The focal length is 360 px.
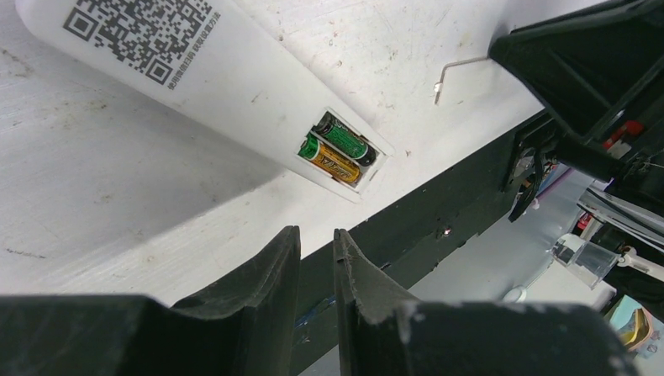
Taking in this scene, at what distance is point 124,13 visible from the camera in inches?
3.40

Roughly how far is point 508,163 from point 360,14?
0.253m

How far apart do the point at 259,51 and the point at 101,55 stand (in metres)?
0.043

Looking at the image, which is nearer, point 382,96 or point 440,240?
point 382,96

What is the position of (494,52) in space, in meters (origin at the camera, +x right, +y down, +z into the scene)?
(0.101, -0.084, 0.225)

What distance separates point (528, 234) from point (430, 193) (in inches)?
14.03

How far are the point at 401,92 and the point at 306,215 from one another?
0.085 meters

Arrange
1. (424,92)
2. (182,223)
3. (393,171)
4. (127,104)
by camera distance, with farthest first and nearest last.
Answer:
(393,171)
(424,92)
(182,223)
(127,104)

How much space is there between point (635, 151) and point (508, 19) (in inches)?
4.20

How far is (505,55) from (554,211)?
1.528ft

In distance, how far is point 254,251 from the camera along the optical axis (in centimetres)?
19.1

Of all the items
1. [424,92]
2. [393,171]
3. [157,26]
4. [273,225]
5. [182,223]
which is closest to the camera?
[157,26]

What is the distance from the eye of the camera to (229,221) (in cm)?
16.9

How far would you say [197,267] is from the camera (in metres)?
0.171

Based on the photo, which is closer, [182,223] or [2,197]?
[2,197]

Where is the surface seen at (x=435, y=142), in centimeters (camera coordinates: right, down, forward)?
(7.0, -3.1, 24.7)

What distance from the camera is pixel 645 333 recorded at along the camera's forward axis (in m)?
2.235

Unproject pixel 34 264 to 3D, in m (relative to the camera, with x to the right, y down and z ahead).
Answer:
(-0.103, 0.027, 0.124)

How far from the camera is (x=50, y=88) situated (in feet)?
0.335

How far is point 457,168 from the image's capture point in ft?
0.946

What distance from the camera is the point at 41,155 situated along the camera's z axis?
10.9 cm

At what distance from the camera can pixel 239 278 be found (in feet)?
0.297

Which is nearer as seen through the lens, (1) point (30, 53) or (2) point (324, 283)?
(1) point (30, 53)
